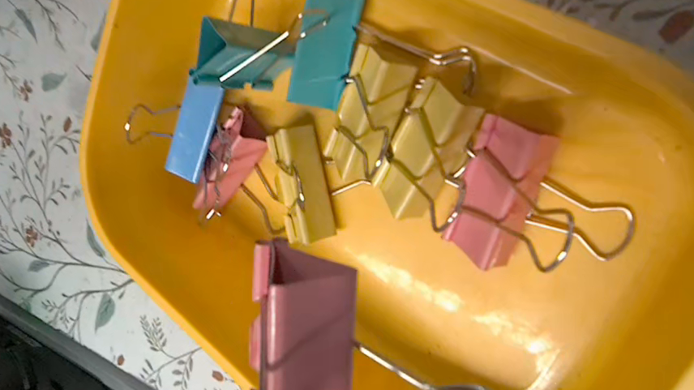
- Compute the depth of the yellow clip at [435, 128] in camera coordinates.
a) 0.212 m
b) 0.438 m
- a)
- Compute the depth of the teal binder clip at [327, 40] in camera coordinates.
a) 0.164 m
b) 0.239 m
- b)
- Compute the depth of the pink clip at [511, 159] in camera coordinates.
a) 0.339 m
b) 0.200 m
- b)
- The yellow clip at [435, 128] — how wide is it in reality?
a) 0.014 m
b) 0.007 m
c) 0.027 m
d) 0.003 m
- c)
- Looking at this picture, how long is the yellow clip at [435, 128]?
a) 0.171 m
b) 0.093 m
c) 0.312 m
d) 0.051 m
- d)
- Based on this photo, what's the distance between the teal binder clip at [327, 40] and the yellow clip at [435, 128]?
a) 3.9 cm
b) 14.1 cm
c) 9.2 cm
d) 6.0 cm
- d)
